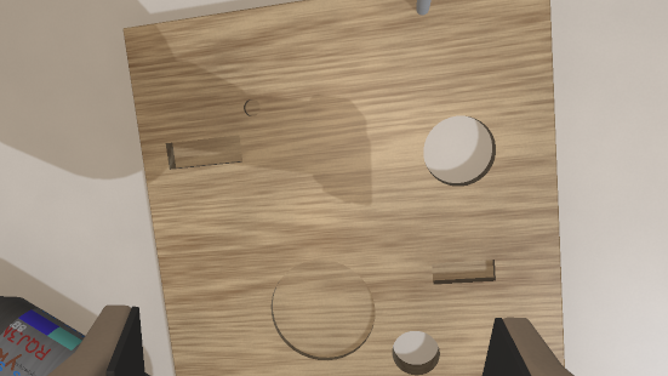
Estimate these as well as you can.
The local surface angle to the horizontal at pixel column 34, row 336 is 65 degrees.
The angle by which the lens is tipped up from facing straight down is 9 degrees.
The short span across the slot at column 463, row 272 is 9 mm.
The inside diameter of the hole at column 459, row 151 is 27 mm.
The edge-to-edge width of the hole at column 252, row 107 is 7 mm.
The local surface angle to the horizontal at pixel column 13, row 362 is 33 degrees.
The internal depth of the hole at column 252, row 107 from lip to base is 3 mm.
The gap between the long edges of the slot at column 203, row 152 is 11 mm.
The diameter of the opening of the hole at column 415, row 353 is 19 mm.
